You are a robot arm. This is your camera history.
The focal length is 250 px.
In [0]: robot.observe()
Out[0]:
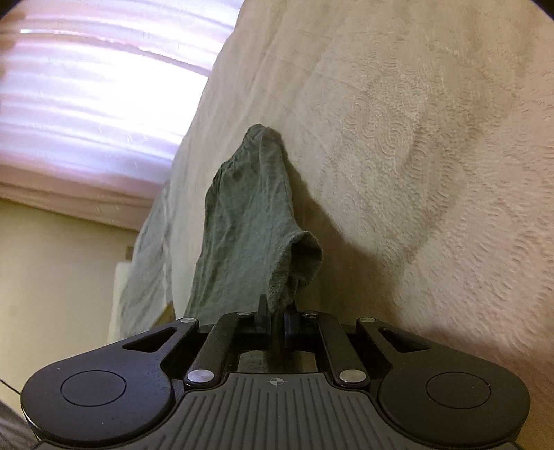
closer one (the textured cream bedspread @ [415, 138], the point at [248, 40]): The textured cream bedspread @ [415, 138].
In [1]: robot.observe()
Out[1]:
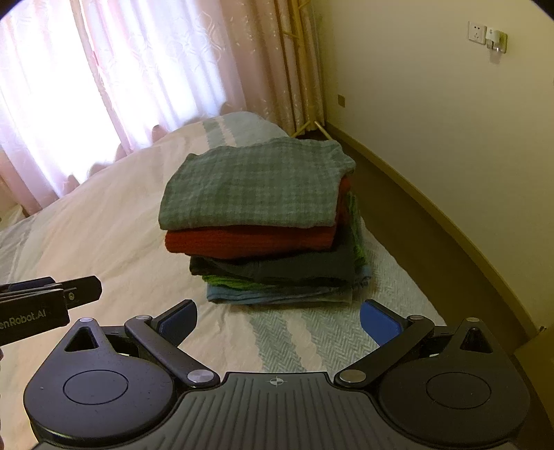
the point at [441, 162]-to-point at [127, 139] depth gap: 340 mm.
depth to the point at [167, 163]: 921 mm.
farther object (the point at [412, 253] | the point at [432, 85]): The point at [412, 253].
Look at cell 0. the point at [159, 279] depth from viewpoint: 889 mm.
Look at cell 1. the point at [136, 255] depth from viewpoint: 651 mm.
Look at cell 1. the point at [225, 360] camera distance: 438 mm.
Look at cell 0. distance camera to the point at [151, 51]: 1182 mm.
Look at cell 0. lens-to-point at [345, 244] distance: 214 mm.
